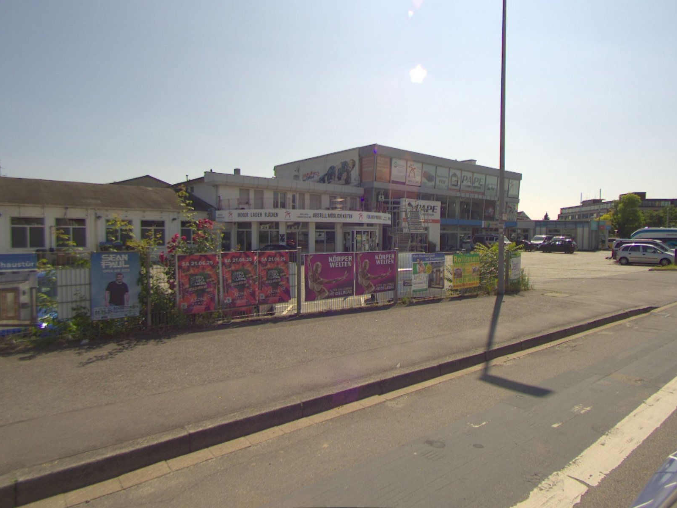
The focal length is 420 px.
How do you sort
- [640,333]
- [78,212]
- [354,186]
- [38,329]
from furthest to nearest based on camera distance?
[354,186] → [78,212] → [640,333] → [38,329]

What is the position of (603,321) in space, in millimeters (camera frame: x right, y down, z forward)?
(5394, 1330, 8464)

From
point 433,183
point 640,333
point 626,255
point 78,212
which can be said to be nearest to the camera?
point 640,333

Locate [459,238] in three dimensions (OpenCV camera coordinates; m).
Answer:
(16.04, -1.96, 55.36)

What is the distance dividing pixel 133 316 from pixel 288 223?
2626 cm

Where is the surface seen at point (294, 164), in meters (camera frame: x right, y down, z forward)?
(-5.56, -10.91, 53.29)

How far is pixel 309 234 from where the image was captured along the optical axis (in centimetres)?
3185

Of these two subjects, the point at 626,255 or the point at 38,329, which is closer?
the point at 38,329

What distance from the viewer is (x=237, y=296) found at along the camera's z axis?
6662 mm

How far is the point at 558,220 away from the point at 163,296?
65.1 metres

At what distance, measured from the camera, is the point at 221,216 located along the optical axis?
32473mm

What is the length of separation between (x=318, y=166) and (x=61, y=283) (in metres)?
45.2

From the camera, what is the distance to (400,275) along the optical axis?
10.8 m

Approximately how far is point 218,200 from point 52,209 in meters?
11.3

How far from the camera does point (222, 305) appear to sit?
655 centimetres

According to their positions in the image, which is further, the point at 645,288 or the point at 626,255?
the point at 626,255

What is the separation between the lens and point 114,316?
18.5ft

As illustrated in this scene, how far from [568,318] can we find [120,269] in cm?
786

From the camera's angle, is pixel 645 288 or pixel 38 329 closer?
pixel 38 329

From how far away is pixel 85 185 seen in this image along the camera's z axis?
34.9 m

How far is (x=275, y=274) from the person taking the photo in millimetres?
7165

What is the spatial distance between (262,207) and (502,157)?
22145mm

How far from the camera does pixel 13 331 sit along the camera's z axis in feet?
18.4
